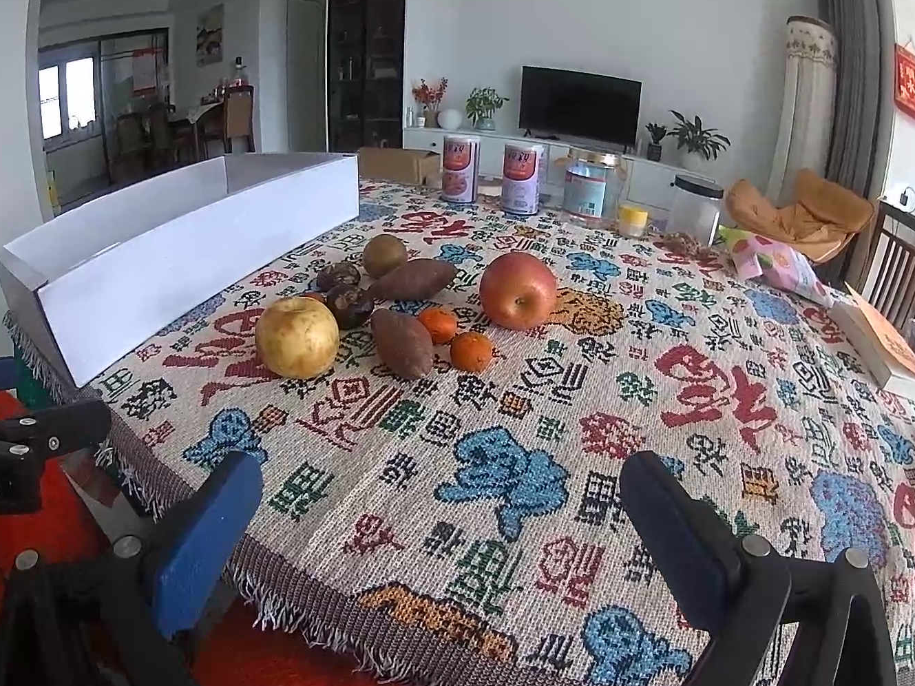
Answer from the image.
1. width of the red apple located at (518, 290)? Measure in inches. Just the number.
2.6
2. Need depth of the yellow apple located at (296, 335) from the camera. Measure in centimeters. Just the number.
27.9
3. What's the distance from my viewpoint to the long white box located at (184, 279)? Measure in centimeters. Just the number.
36.9
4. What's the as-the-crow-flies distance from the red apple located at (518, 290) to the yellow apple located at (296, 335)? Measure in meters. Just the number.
0.178
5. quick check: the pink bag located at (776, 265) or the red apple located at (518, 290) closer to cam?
red apple
